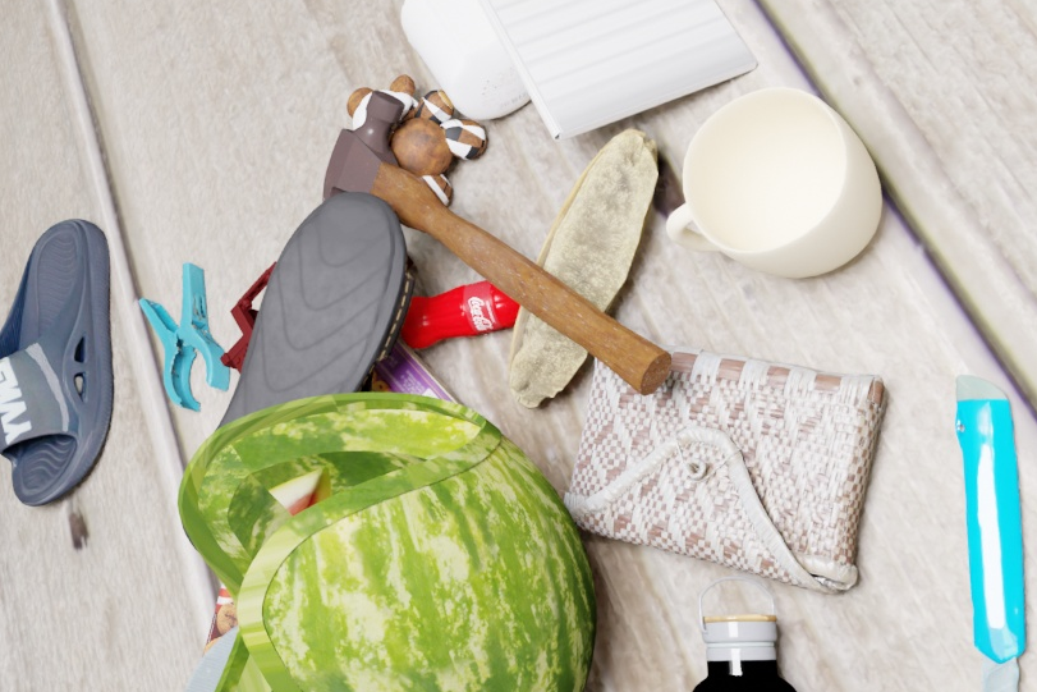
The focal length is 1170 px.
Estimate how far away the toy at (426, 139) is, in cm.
88.4
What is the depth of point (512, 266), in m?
0.74
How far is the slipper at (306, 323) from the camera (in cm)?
79.0
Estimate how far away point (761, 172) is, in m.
0.64
